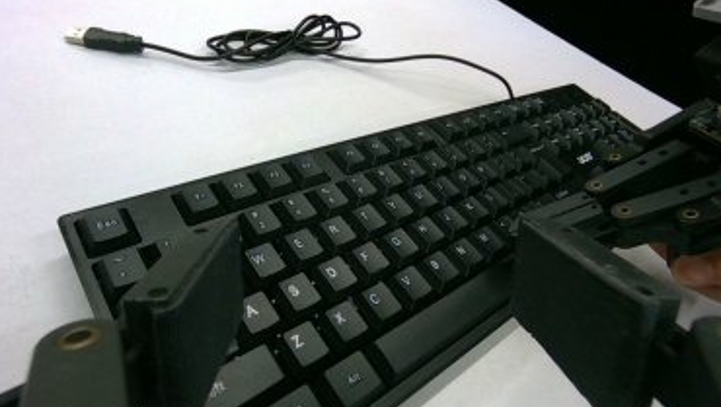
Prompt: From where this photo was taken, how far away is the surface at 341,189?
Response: 21.7 cm

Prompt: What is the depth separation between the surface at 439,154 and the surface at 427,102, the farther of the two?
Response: 8.7 cm

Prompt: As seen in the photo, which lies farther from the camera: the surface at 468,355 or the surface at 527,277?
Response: the surface at 468,355

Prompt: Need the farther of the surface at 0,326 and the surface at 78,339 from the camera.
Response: the surface at 0,326

